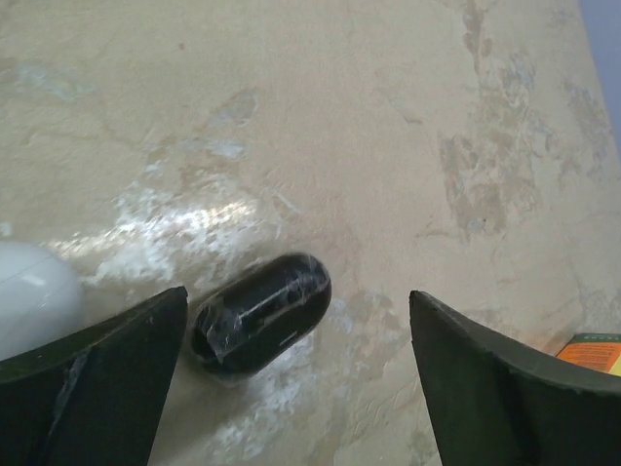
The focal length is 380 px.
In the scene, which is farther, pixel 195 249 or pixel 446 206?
pixel 446 206

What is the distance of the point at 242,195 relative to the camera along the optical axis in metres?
0.182

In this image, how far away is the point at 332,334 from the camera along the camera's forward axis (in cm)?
19.9

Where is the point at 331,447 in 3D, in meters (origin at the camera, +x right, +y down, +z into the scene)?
(0.011, 0.108, 0.189)

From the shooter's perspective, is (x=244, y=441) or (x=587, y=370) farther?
(x=244, y=441)

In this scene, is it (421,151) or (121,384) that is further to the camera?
(421,151)

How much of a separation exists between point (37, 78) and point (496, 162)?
312 millimetres

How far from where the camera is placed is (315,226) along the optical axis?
203 millimetres

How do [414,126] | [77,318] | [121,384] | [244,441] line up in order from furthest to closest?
1. [414,126]
2. [244,441]
3. [77,318]
4. [121,384]

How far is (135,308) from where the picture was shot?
0.115m

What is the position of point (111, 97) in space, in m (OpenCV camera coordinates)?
(-0.081, -0.055, 0.156)

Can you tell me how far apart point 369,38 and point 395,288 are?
0.537 feet

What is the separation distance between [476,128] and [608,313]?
27.7 cm

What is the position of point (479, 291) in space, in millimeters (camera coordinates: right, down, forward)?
(125, 43, 277)

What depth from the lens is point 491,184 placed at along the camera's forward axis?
0.307 m

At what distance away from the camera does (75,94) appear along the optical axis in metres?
0.149

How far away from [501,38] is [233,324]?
0.371 metres

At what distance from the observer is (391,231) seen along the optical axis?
234 mm

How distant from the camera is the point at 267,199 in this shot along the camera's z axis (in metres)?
0.189

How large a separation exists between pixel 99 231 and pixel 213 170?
0.179ft

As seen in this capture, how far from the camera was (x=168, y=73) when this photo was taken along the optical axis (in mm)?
171

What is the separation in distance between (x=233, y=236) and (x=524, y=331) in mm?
259

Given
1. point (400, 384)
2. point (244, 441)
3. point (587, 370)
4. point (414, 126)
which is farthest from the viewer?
point (414, 126)
